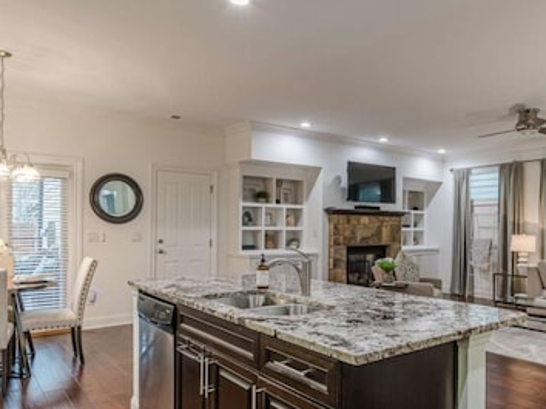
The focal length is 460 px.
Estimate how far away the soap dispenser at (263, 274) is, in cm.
269.7
